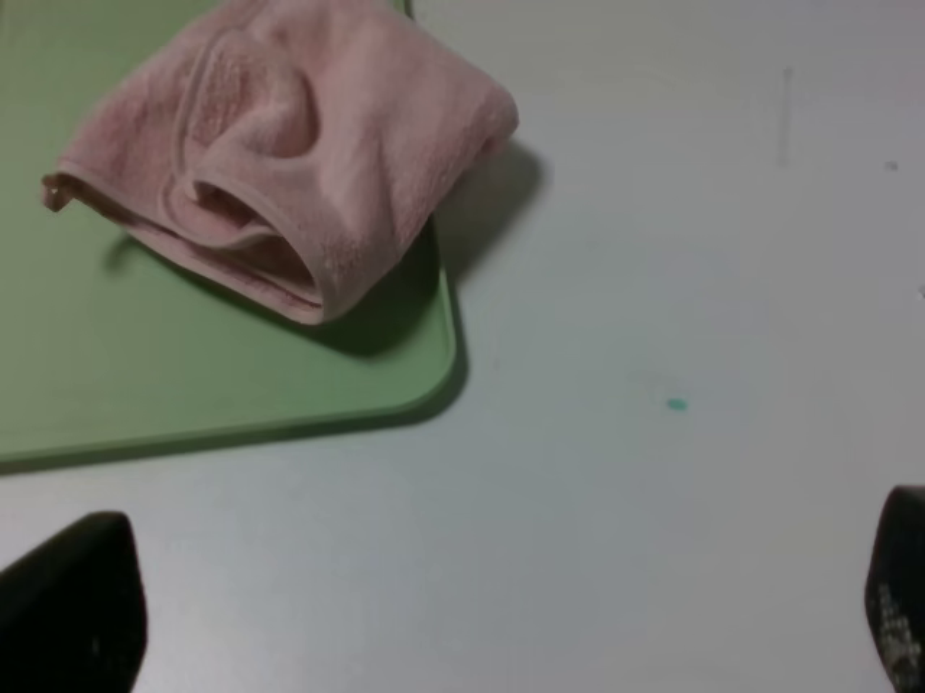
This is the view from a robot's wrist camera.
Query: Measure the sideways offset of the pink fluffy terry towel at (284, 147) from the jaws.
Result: Maybe 8.6 centimetres left.
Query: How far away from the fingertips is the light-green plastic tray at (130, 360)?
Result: Around 33.9 centimetres, I'd say.
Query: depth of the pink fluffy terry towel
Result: Looks like 39.8 centimetres.
